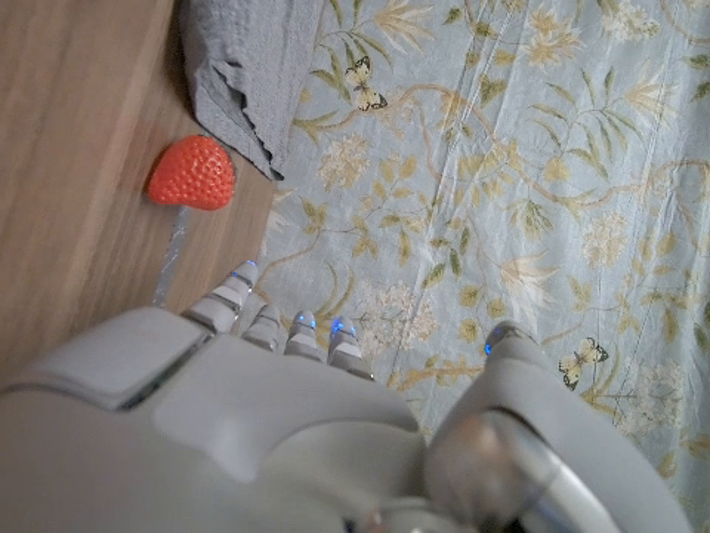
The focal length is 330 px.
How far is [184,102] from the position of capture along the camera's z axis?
0.195 m

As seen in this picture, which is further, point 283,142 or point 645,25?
point 645,25

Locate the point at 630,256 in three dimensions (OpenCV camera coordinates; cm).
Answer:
(42.8, -1.3, 54.3)

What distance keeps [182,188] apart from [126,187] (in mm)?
28

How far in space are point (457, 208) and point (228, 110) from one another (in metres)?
0.369

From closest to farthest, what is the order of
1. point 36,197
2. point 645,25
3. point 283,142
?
point 36,197
point 283,142
point 645,25

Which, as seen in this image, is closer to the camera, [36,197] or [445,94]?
[36,197]

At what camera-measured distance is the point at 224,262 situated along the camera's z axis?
33.8 centimetres

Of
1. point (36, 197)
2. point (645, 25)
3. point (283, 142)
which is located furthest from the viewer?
point (645, 25)

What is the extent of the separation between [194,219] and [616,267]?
603mm

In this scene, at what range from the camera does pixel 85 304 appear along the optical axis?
14.9cm

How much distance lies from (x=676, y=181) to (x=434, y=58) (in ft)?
1.398

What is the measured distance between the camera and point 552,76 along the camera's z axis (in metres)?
0.562

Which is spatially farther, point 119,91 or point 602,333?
point 602,333

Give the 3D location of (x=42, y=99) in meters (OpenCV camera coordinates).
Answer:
(-0.106, -0.052, 0.108)

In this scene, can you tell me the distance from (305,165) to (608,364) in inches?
21.23

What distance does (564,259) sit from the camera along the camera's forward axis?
1.743 ft

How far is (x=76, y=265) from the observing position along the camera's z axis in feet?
0.456

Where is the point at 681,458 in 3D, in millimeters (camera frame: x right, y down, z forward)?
(482, 264, 512)

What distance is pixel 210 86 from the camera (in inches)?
8.59

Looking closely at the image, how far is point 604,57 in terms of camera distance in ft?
1.886

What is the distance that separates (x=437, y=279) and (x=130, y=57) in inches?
17.26

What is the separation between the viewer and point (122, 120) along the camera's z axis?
14.6 centimetres
